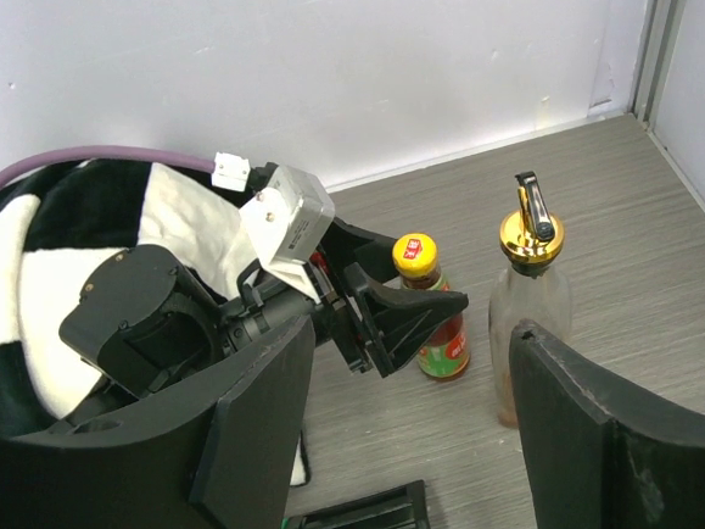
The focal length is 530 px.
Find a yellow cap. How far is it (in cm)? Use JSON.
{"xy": [414, 252], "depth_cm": 38.3}
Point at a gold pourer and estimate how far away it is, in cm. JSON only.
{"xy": [532, 228], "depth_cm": 27.1}
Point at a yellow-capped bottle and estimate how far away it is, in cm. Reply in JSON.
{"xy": [443, 357], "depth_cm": 47.9}
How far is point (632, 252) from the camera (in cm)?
57.6
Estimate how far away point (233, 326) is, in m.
0.32
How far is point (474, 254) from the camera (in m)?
0.61
